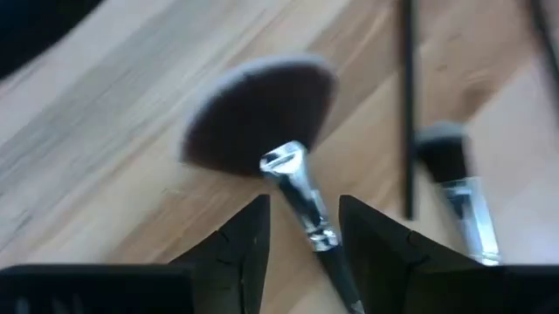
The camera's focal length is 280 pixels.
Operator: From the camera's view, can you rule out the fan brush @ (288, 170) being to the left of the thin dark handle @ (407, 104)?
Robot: no
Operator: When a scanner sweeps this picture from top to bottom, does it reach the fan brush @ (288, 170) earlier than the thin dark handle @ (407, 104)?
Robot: no
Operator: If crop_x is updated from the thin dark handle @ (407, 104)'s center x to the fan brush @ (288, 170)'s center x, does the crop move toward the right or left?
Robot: left
